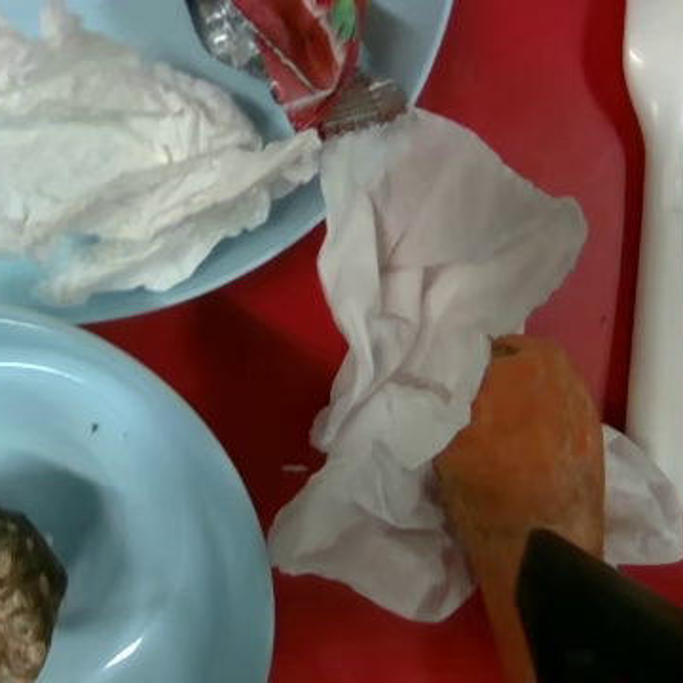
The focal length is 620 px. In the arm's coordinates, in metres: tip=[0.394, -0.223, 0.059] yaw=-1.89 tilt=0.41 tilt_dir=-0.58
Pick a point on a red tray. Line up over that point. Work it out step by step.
Red tray: at (243, 348)
Going straight down, the gripper lands at: (235, 523)
Gap right in the image ≈ 0.006 m
Gap up in the image ≈ 0.028 m
Image right, in the arm's axes = (cos(yaw), sin(yaw)) = (cos(-1.89), sin(-1.89)) = (-0.314, -0.949)
Image up, in the arm's axes = (-sin(yaw), cos(yaw)) = (0.949, -0.314)
Move = gap right × image right + gap up × image up = 0.006 × (-0.314, -0.949) + 0.028 × (0.949, -0.314) = (0.025, -0.014) m
Target = tip + move = (0.394, -0.223) + (0.025, -0.014) = (0.419, -0.237) m
Distance to move = √(0.025² + (-0.014)²) = 0.029 m
Lined up already (within 0.02 m)? 0.029 ≥ 0.02, so no
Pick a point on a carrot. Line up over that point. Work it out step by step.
Carrot: at (522, 461)
Going straight down, the gripper lands at: (235, 523)
Gap right in the image ≈ 0.062 m
Gap up in the image ≈ 0.008 m
Image right, in the arm's axes = (cos(yaw), sin(yaw)) = (cos(-1.89), sin(-1.89)) = (-0.314, -0.949)
Image up, in the arm's axes = (-sin(yaw), cos(yaw)) = (0.949, -0.314)
Move = gap right × image right + gap up × image up = 0.062 × (-0.314, -0.949) + 0.008 × (0.949, -0.314) = (-0.012, -0.061) m
Target = tip + move = (0.394, -0.223) + (-0.012, -0.061) = (0.382, -0.284) m
Distance to move = √((-0.012)² + (-0.061)²) = 0.062 m
Lined up already (within 0.02 m)? 0.062 ≥ 0.02, so no
